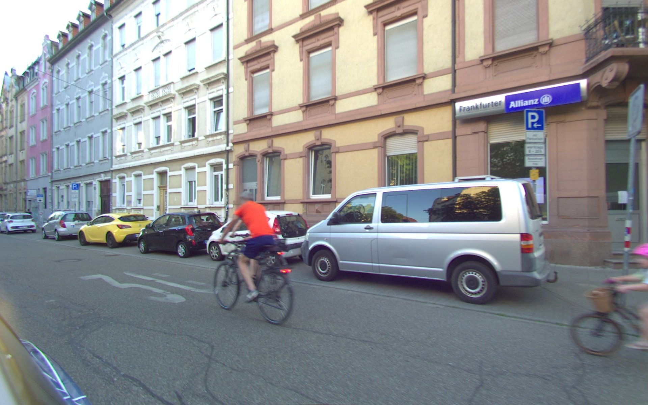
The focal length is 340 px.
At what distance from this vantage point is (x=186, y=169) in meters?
18.9

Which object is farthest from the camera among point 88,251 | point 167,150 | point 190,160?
point 167,150

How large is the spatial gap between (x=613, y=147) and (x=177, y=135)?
19.0m

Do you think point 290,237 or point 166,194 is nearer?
point 290,237

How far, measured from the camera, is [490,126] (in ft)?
31.1

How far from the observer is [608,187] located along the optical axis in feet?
26.2

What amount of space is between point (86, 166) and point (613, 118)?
3231 cm

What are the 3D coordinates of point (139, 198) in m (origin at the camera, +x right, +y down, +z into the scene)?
(-11.82, -0.17, 22.22)

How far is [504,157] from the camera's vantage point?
14928 mm

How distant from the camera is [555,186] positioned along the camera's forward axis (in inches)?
329

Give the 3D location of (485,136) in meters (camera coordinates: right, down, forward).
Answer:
(4.64, -1.75, 9.40)

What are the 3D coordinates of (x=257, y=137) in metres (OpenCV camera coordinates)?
(-2.72, -2.73, 14.96)

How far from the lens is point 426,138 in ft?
34.5

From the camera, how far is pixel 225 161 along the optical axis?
651 inches

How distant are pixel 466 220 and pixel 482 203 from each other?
0.36m

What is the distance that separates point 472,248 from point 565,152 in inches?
201

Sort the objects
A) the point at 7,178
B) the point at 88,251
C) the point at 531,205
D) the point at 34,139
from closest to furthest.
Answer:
the point at 531,205 < the point at 88,251 < the point at 34,139 < the point at 7,178

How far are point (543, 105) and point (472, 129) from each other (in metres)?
2.89

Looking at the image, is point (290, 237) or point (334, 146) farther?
point (334, 146)

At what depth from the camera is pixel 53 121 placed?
1283 inches

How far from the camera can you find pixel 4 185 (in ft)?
146

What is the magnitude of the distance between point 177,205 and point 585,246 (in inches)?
717

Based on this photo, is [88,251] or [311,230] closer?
[311,230]
